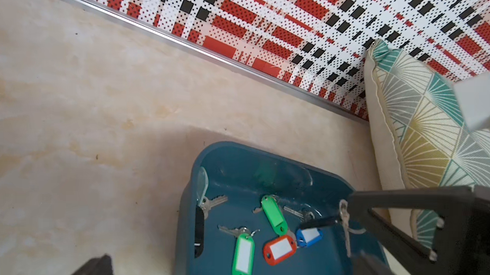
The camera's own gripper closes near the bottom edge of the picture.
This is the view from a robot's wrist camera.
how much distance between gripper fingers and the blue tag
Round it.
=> 29 centimeters.
